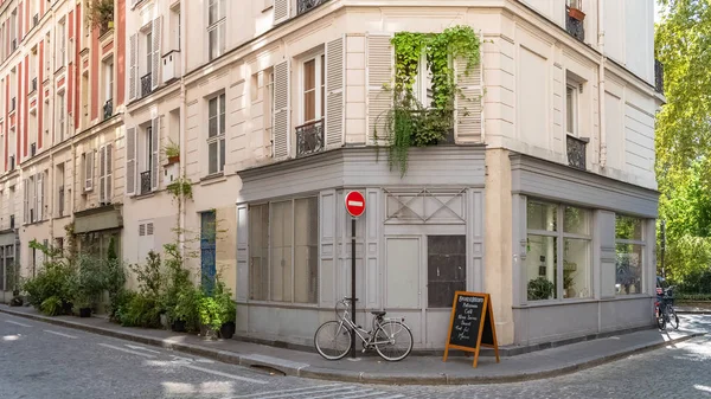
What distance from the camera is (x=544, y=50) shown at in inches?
584

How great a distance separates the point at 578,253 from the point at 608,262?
1174mm

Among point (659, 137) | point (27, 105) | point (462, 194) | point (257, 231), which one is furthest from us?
point (27, 105)

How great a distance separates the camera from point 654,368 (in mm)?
12570

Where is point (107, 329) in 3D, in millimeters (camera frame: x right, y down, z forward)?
(-5811, 3051, 18250)

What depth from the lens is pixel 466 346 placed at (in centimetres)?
1224

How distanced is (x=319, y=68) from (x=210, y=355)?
5.61 metres

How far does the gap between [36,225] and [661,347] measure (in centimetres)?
2358

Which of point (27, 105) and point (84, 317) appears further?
point (27, 105)

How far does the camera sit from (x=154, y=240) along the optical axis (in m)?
20.2

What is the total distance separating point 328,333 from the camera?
13062 mm

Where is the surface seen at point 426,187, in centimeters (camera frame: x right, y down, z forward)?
(119, -20, 1319)

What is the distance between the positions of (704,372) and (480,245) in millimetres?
3948

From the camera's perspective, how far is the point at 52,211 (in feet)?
92.6

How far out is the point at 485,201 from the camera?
1327cm

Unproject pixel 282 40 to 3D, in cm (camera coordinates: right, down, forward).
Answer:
(-141, -307, 1509)

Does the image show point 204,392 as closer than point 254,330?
Yes

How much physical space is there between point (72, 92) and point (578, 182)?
1848 centimetres

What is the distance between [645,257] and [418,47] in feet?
30.1

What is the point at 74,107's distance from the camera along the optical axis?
26859mm

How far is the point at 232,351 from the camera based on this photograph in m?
13.9

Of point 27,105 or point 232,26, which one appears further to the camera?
point 27,105

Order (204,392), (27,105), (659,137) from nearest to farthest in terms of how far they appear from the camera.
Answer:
(204,392)
(659,137)
(27,105)
